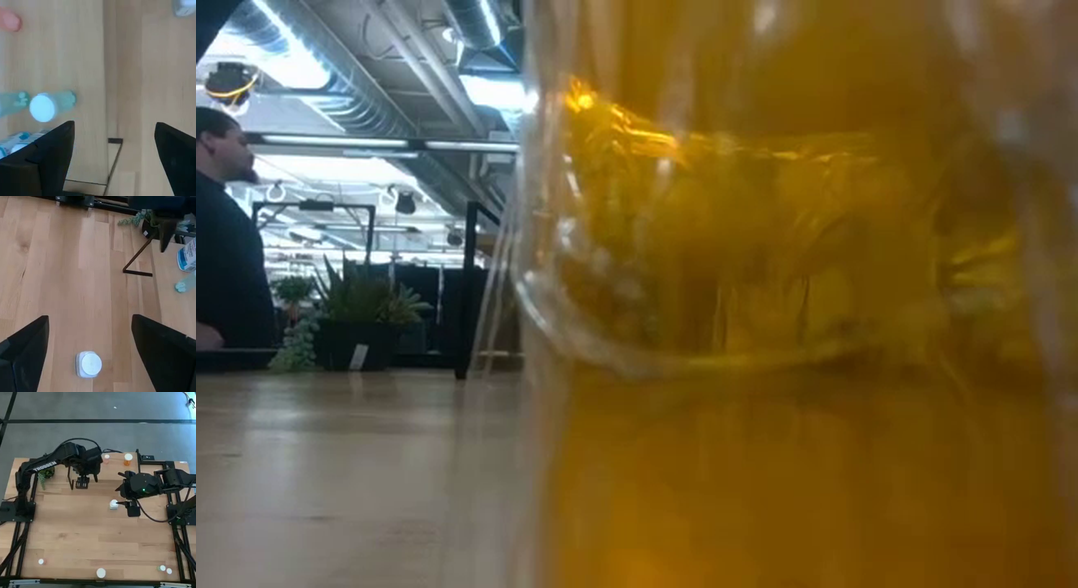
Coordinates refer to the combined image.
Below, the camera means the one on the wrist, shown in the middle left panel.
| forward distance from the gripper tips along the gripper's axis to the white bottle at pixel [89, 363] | 16.1cm |
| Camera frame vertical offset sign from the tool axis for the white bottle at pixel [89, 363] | down |
